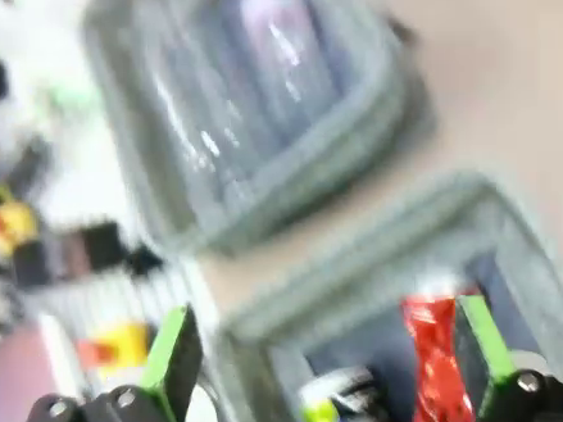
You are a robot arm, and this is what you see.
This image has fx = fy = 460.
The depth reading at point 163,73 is 43.9 centimetres.
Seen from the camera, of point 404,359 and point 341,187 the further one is point 341,187.
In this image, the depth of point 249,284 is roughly 39.7 centimetres.
